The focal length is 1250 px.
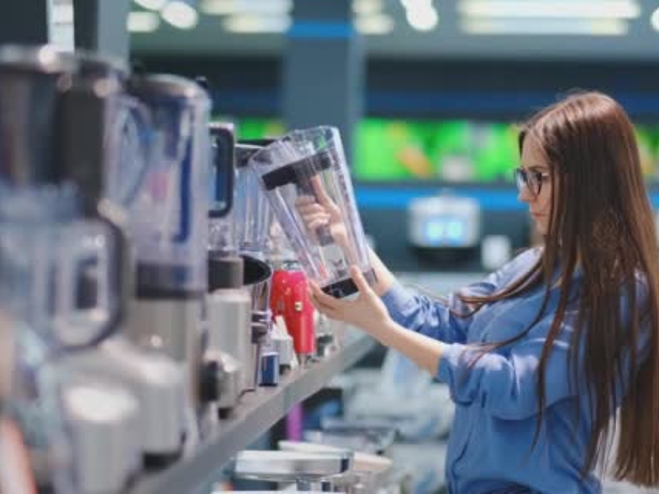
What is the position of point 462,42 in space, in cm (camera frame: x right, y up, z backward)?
(128, 198, -1204)

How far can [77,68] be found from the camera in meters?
1.12

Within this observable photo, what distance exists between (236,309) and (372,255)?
3.24ft

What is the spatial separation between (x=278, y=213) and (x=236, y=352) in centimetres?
51

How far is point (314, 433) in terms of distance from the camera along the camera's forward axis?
327 centimetres

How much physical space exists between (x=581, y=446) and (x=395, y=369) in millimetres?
3642

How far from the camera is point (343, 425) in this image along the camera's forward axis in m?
3.49

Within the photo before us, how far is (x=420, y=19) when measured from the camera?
10746mm

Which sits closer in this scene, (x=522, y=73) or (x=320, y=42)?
(x=320, y=42)

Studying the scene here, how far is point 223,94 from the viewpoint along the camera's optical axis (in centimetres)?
1335

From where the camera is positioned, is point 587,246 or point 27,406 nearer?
point 27,406

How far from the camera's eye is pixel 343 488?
262 centimetres

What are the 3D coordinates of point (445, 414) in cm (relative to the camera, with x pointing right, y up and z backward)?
(55, -80, -593)

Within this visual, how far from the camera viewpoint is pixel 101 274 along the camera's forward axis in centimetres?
117

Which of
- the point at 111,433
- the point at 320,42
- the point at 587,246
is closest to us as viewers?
the point at 111,433

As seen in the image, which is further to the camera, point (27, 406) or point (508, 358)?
point (508, 358)

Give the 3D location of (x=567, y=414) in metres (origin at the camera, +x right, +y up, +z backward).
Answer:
(0.46, -0.32, -2.39)

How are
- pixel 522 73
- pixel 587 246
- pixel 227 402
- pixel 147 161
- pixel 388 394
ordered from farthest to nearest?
pixel 522 73, pixel 388 394, pixel 587 246, pixel 227 402, pixel 147 161

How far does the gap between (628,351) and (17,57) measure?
5.12 ft

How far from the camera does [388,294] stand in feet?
8.80

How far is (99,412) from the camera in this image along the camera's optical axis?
1046 millimetres

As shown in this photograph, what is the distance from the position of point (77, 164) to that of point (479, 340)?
63.8 inches

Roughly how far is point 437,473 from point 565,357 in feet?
11.8
